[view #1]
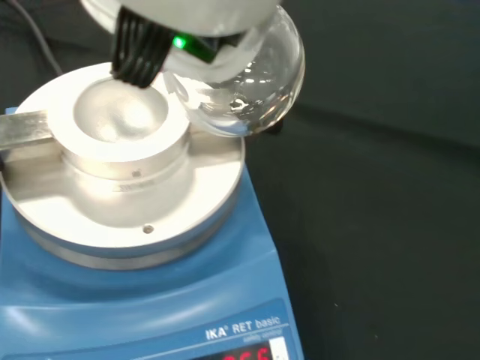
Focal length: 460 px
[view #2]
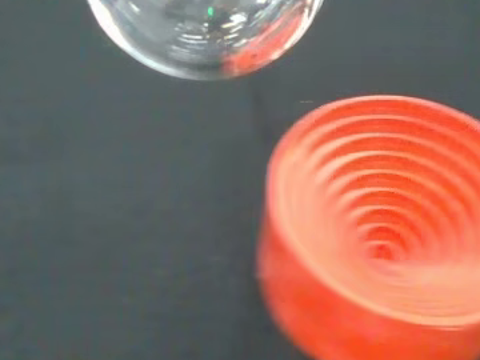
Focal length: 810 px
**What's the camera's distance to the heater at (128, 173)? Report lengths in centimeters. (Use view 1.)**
24.7

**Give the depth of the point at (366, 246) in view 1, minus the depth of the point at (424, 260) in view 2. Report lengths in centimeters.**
5.0

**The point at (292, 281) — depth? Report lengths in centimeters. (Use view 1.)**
33.5

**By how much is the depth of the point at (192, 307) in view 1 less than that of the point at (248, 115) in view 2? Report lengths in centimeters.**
11.3

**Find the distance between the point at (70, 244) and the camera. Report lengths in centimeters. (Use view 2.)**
31.8

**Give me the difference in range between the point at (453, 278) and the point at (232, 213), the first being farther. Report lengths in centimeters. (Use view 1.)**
5.7

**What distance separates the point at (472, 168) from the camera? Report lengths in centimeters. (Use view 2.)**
30.5

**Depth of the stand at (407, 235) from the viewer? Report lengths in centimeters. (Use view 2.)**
31.8

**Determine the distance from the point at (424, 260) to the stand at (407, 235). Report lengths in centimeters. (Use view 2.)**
1.2

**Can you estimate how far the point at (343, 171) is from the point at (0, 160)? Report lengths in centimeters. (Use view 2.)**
14.2

